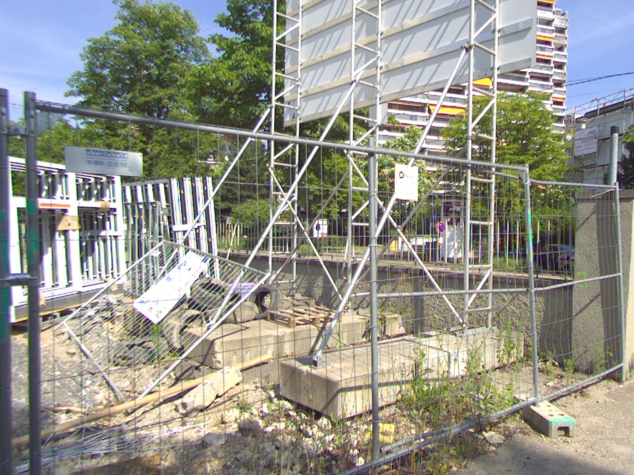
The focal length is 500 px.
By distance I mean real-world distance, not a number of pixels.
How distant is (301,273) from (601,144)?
3750 centimetres

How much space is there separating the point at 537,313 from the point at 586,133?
128ft

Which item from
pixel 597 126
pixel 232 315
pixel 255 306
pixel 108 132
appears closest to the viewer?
pixel 232 315

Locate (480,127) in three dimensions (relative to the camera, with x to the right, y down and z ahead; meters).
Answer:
(1.88, -1.21, 5.59)

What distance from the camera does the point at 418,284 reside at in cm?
721

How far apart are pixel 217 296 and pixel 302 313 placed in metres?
1.60

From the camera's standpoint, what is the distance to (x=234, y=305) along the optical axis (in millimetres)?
6384

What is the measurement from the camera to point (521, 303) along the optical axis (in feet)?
19.5

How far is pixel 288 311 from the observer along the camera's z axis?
654 centimetres

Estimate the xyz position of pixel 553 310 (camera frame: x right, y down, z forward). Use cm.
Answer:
(277, 83, 563)

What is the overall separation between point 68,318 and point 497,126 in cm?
648

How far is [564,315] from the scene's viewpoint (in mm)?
5509

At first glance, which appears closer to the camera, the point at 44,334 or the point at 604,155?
the point at 44,334

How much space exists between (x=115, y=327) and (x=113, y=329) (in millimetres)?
109

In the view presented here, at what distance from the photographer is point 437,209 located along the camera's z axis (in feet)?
118

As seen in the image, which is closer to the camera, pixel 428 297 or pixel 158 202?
pixel 428 297

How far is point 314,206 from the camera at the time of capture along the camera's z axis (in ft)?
131

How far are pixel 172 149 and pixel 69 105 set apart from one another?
2214 cm

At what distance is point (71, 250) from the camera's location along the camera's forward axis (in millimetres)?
8709

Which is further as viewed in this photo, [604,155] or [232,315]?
[604,155]

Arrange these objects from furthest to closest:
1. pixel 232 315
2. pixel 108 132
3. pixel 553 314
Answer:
pixel 108 132 → pixel 232 315 → pixel 553 314

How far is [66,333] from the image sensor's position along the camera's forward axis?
23.1 ft

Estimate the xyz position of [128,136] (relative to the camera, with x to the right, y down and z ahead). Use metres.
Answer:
(-10.22, -5.29, 28.21)
